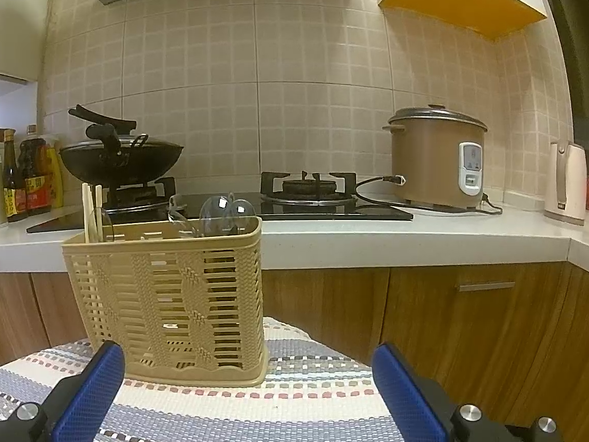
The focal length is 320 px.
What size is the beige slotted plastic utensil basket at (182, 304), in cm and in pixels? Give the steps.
Real size ≈ 16.4 cm
Edge pixels: (161, 221), (169, 383)
Apparent size = √((169 - 161)² + (383 - 221)²) = 162 px
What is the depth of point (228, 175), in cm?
97.0
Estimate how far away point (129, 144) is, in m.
0.572
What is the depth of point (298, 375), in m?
0.291
